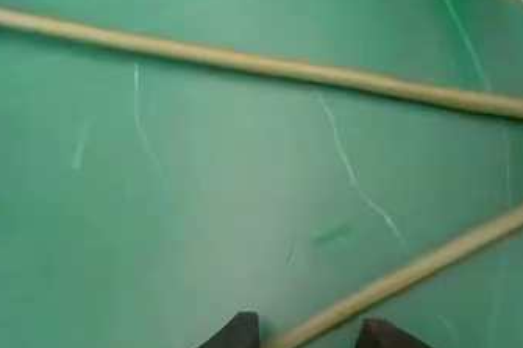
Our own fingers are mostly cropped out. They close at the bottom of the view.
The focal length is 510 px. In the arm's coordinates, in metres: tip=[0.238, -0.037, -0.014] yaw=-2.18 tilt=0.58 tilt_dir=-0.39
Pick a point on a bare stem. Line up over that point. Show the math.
Bare stem: pixel (416, 270)
Going straight down, the gripper lands at: (310, 339)
Error right in the image ~ 0.022 m
Error up in the image ~ 0.014 m
Image right, in the arm's axes = (cos(yaw), sin(yaw)) = (cos(-2.18), sin(-2.18)) = (-0.572, -0.820)
Image up, in the arm's axes = (-sin(yaw), cos(yaw)) = (0.820, -0.572)
Move = error right * image right + error up * image up = 0.022 * (-0.572, -0.820) + 0.014 * (0.820, -0.572) = (-0.001, -0.026) m
Target = tip + move = (0.238, -0.037) + (-0.001, -0.026) = (0.237, -0.063) m
Distance to move = sqrt((-0.001)**2 + (-0.026)**2) = 0.026 m
Lined up to begin with (within 0.02 m)? 0.026 >= 0.02, so no
